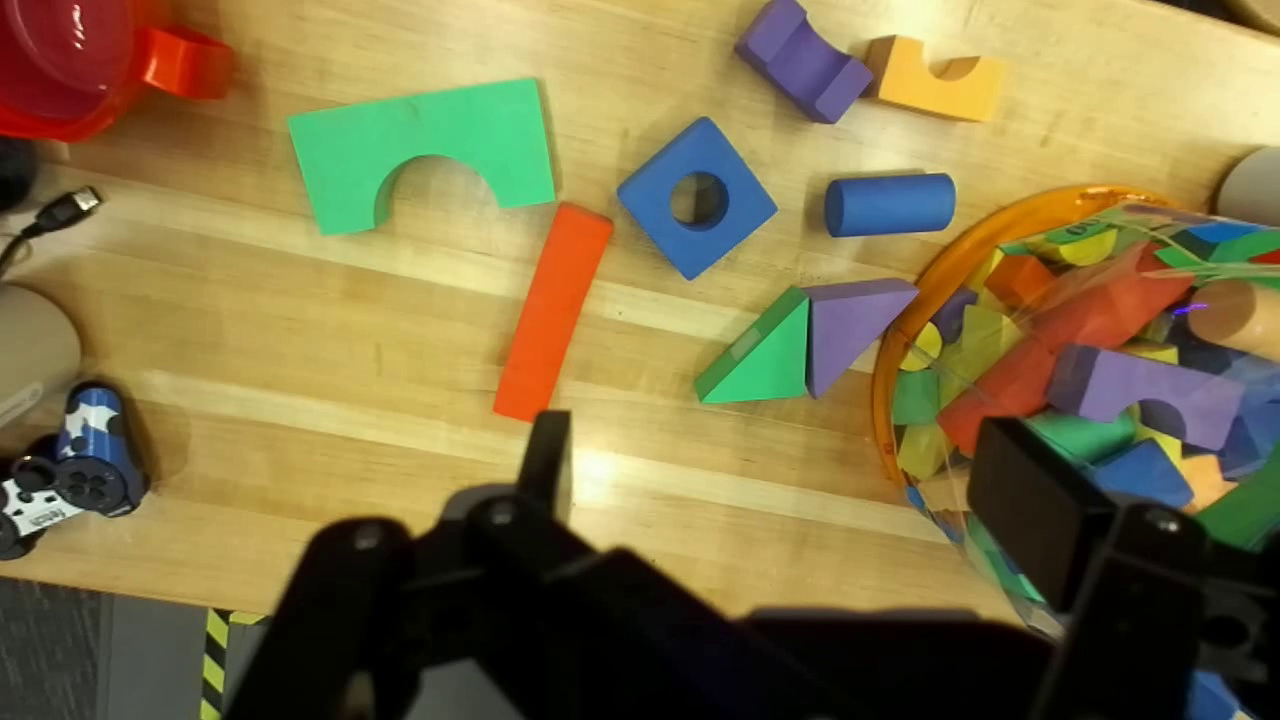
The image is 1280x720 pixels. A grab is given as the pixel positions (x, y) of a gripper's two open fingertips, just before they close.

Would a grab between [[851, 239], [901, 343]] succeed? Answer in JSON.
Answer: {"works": false, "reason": "slips"}

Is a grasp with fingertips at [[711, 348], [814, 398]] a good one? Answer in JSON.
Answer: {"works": true}

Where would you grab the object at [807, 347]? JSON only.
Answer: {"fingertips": [[732, 321], [805, 403]]}

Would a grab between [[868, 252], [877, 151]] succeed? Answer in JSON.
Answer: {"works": true}

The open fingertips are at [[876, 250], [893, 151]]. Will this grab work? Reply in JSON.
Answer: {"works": true}

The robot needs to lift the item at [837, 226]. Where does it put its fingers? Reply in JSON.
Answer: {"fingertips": [[879, 244], [884, 159]]}

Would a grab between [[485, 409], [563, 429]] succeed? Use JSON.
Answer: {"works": false, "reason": "off_balance"}

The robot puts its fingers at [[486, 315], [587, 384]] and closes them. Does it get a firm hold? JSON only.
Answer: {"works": true}

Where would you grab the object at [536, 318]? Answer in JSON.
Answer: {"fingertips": [[512, 295], [589, 322]]}

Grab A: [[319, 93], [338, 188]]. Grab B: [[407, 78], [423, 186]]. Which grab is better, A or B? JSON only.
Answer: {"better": "B", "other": "finger_hits_object"}

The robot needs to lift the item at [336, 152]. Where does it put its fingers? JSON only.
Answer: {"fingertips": [[416, 78], [438, 173]]}

